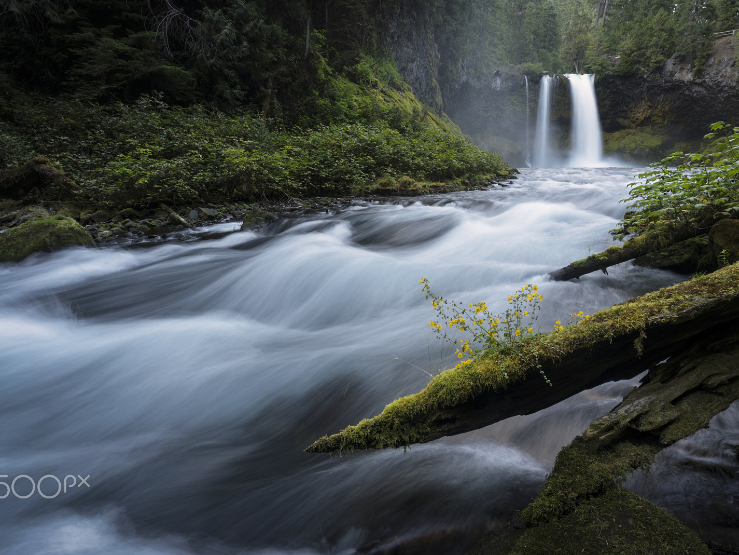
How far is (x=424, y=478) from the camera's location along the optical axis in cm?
241

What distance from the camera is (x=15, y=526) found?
7.10 feet

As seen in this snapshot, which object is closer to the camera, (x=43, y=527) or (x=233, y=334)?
(x=43, y=527)

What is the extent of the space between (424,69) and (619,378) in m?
30.1

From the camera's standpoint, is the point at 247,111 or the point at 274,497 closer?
the point at 274,497

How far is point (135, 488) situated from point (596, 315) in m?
3.13

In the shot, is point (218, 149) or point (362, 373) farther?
point (218, 149)

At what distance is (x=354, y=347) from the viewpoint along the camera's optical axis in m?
4.00

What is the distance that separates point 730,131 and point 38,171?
129 ft

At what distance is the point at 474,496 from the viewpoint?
2.21 metres

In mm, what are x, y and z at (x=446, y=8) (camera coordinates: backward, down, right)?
(-29275, -21774, 6243)

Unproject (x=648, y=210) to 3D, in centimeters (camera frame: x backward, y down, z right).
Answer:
(-419, -79, 328)

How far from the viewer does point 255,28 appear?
541 inches

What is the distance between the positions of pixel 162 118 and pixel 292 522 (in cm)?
1265

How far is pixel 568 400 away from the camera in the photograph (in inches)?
114

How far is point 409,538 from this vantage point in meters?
2.00

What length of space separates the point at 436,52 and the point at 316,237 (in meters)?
28.8

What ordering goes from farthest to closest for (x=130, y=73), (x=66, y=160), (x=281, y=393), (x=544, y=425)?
(x=130, y=73)
(x=66, y=160)
(x=281, y=393)
(x=544, y=425)

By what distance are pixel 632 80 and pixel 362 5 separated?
77.4 ft

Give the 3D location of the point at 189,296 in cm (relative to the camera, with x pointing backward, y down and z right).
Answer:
(-539, 28, -265)

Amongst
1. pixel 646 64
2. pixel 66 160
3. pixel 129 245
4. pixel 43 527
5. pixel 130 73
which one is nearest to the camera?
pixel 43 527

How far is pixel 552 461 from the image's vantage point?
2.44m

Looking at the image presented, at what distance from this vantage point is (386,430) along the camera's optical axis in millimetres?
1871
